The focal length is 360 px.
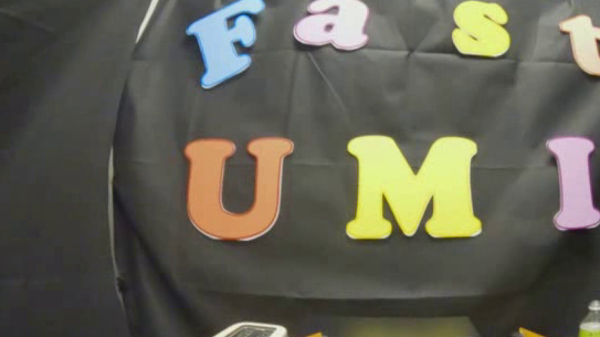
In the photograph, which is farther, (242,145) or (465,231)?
(242,145)

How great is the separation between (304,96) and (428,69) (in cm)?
36.0

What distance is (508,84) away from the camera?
874 mm

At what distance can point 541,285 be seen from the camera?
0.713 meters

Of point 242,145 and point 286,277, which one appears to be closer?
point 286,277

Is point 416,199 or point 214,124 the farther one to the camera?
point 214,124

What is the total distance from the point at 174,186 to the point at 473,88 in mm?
903

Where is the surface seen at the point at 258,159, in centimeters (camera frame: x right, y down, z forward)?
(-11.5, -2.8, 95.5)

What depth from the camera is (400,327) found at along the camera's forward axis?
566 mm

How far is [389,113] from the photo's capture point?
0.927 meters

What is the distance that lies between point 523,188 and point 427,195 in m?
0.260

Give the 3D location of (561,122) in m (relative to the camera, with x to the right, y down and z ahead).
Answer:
(0.713, -0.171, 0.791)

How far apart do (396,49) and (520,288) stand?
2.774ft

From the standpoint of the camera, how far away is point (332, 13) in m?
1.042

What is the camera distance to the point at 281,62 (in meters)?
1.021

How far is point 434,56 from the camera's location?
3.069 ft

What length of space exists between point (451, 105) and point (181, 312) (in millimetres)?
1020

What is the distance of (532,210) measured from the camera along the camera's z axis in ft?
2.470

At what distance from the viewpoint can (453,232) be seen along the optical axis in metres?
0.799

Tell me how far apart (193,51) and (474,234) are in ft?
3.514

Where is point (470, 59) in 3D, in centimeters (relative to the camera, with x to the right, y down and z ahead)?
(46.8, -38.3, 91.2)
